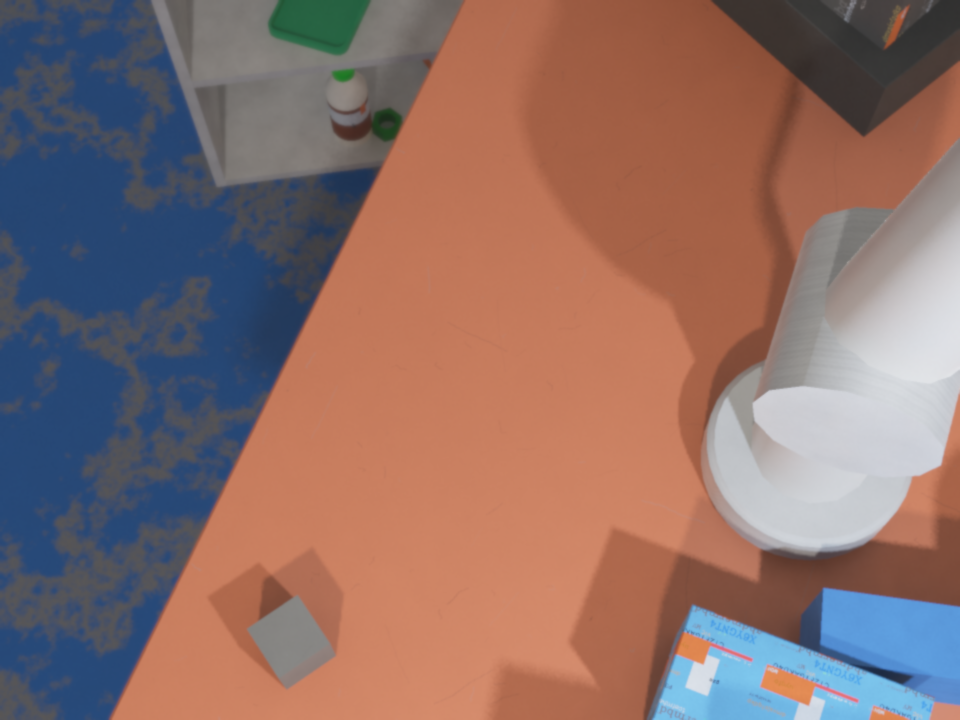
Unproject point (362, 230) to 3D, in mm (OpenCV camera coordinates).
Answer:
(-77, -85, 944)

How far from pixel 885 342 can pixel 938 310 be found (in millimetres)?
45

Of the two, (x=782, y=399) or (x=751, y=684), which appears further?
(x=751, y=684)

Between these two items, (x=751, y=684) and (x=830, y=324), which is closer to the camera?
(x=830, y=324)

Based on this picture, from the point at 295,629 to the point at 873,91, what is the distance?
1.630 ft

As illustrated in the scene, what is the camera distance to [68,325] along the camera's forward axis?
1.895 metres

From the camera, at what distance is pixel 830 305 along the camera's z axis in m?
0.671

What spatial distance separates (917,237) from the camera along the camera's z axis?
58.0cm

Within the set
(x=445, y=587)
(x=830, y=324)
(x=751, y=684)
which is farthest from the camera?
(x=445, y=587)

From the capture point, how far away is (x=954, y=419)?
2.913ft

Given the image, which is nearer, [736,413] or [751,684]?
[751,684]

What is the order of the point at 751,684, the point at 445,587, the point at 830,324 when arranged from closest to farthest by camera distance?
the point at 830,324 → the point at 751,684 → the point at 445,587

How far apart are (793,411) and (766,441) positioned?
120 millimetres

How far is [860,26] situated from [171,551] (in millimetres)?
1144

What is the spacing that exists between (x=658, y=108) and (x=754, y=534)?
1.015 feet

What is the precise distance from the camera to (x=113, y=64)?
6.751 feet

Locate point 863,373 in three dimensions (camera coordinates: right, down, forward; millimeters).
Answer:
(175, 6, 656)

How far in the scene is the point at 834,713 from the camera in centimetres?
74.3

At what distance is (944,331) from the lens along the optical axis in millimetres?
604

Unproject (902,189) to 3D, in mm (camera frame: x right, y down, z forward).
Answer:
(280, -113, 953)

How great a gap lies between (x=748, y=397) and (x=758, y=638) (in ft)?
0.523

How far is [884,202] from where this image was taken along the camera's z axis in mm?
949

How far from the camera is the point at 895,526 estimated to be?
861mm
